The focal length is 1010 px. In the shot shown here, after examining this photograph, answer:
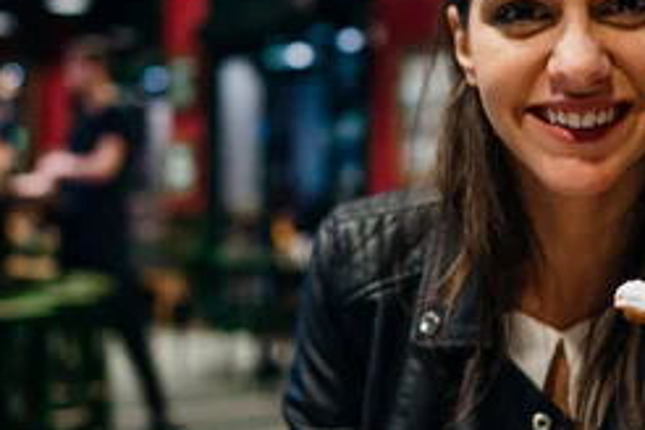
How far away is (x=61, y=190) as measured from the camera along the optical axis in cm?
558

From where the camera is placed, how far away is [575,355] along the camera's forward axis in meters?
1.19

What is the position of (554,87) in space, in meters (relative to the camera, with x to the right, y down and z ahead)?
(0.23, -0.13, 1.01)

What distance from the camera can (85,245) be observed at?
564cm

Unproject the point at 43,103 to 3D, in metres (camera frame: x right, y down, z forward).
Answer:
(-4.19, -1.67, 15.22)

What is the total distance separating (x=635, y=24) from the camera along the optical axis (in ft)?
3.31

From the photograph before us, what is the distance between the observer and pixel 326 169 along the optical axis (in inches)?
381

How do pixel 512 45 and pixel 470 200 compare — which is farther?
pixel 470 200

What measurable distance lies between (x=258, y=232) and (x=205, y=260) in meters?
1.31

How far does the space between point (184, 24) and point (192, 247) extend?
9.06 ft

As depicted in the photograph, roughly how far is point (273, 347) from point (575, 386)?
7817 mm

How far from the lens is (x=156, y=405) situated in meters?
5.69

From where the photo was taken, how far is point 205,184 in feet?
36.2

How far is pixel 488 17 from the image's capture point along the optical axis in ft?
3.46

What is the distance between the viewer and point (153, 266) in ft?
37.6

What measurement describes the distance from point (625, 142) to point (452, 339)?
1.03 feet

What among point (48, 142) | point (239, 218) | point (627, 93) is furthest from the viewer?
point (48, 142)

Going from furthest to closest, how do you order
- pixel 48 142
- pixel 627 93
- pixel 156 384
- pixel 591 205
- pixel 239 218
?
pixel 48 142, pixel 239 218, pixel 156 384, pixel 591 205, pixel 627 93

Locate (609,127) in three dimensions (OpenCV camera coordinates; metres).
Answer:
(0.29, -0.09, 1.02)

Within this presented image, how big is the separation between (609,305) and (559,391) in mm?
122

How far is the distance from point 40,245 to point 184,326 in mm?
2219

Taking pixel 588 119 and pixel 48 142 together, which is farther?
pixel 48 142

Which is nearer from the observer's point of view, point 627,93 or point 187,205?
point 627,93
